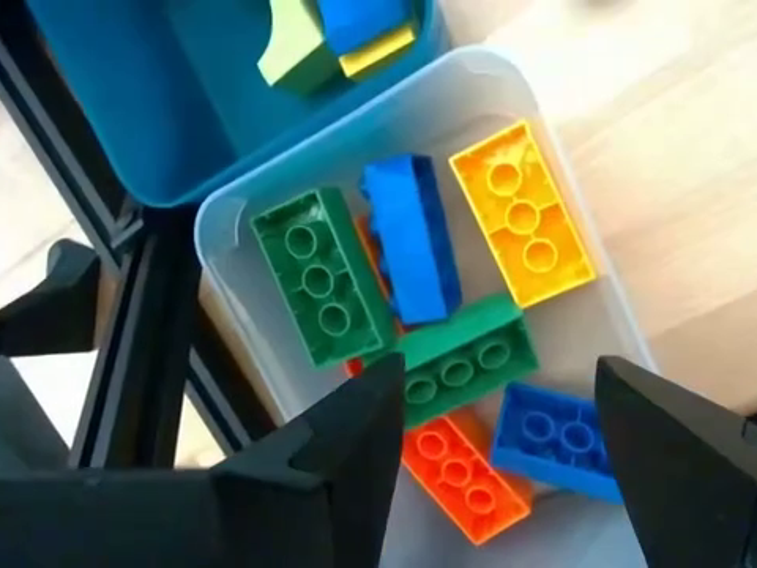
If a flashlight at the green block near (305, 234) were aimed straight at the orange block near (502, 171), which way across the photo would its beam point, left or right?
right

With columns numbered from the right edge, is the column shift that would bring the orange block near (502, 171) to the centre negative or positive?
positive

